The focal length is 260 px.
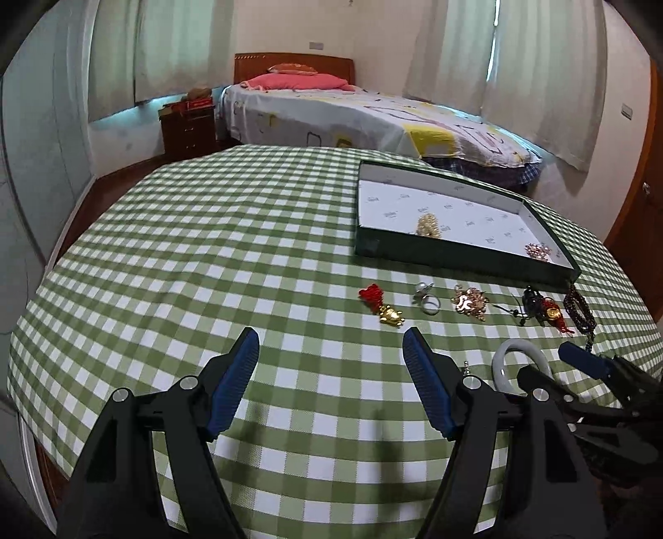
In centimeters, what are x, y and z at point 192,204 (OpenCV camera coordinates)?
(-20.2, -9.2, 32.3)

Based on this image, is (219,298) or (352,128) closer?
(219,298)

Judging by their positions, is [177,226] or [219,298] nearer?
[219,298]

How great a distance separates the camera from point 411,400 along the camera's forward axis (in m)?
0.152

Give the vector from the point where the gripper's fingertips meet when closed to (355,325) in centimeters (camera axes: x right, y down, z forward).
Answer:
(1.9, 1.1, 6.7)

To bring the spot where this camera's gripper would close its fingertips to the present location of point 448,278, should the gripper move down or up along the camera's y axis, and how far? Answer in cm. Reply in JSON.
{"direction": "up", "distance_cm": 2.3}

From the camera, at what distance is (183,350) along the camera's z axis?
0.536 ft

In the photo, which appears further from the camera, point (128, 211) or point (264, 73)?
point (264, 73)

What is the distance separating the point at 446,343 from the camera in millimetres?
188

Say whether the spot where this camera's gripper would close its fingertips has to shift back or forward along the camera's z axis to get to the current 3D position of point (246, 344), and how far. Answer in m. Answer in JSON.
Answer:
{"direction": "back", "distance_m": 0.030}

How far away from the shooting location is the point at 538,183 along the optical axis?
129.9 cm

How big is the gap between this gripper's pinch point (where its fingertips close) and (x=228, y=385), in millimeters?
65

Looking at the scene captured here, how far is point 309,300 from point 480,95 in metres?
2.099

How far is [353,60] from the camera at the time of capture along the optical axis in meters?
2.242

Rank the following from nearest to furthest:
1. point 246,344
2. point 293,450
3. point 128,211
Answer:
point 246,344 < point 293,450 < point 128,211

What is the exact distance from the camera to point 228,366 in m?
0.084

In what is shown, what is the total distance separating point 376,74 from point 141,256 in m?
2.882

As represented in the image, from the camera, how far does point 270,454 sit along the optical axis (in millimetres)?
119

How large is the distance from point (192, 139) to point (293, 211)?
6.463 ft

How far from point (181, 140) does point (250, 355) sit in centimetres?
217.7

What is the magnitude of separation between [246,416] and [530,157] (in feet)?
6.073

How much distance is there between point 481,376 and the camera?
0.538 feet

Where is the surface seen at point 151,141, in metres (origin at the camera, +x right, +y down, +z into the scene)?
(-1.643, -1.145, 1.682)

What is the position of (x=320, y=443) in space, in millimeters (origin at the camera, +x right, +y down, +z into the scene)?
(-7, 106, 128)

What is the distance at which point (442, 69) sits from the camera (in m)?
1.453

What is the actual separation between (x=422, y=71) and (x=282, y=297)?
2377 mm

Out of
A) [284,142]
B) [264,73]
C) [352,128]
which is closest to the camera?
[352,128]
